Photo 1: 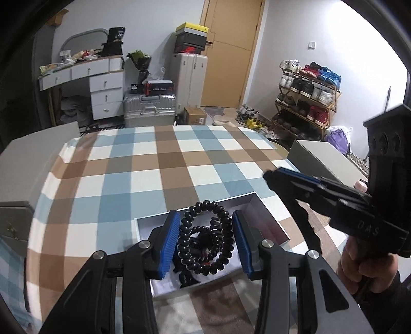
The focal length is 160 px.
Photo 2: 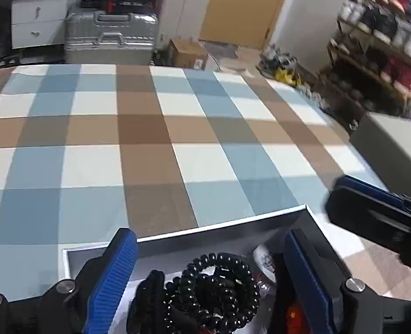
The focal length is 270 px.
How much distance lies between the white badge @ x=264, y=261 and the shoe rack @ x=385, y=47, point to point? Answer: approx. 1600 mm
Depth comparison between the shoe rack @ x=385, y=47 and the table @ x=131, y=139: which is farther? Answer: the shoe rack
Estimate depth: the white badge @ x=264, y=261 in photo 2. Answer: approx. 208 mm
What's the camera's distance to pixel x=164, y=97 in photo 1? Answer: approx. 1209 mm
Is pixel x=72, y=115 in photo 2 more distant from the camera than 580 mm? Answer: no
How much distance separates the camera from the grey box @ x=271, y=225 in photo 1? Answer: approx. 210 mm
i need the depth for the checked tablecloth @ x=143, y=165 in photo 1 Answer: approx. 344 mm
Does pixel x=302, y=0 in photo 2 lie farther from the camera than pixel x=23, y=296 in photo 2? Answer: yes
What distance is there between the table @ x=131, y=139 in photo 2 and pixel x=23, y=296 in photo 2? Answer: approx. 212 mm
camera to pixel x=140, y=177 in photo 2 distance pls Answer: approx. 270 mm
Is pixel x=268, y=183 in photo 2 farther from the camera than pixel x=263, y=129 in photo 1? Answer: no
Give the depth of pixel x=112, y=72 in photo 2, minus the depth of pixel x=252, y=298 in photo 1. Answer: 256 mm
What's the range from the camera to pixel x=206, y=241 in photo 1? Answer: approx. 191 mm
